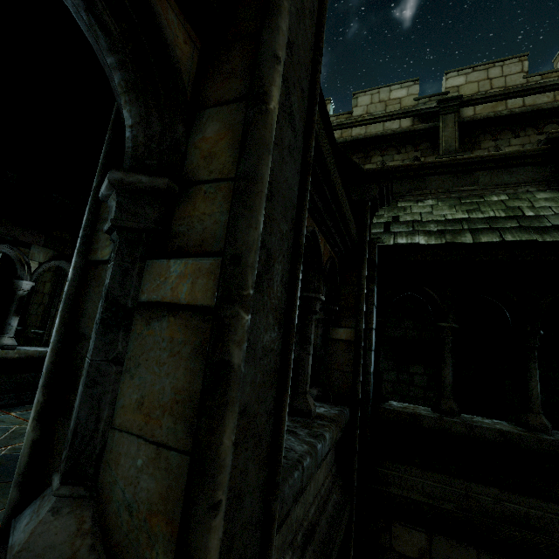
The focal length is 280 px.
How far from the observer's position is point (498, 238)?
385 centimetres

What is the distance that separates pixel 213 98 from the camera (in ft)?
3.53

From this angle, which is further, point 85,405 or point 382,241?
point 382,241

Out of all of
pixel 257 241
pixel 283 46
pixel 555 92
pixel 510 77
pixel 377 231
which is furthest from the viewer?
pixel 510 77

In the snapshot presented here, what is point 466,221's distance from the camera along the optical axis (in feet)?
14.4

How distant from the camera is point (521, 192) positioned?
15.7 feet

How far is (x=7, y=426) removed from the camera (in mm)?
4102

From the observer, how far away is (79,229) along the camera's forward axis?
6023 mm

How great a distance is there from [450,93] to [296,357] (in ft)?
34.9

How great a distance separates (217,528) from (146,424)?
346 mm

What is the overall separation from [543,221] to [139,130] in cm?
518

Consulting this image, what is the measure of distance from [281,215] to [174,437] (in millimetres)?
830

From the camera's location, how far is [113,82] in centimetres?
111

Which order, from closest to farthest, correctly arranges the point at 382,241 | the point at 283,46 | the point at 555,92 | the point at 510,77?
the point at 283,46 → the point at 382,241 → the point at 555,92 → the point at 510,77

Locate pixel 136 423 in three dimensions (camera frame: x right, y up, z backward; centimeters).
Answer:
(-44, -44, -86)

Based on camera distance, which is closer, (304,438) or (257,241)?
(257,241)

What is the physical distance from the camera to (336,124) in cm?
1024

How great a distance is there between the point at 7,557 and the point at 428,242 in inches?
185

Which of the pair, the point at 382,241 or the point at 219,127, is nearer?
the point at 219,127

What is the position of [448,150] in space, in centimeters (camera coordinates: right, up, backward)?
(521, 397, -862)

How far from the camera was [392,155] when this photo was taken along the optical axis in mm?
9555

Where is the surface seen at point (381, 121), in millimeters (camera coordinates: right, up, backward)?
(3535, 5478, -9711)

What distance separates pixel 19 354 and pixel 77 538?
592 cm
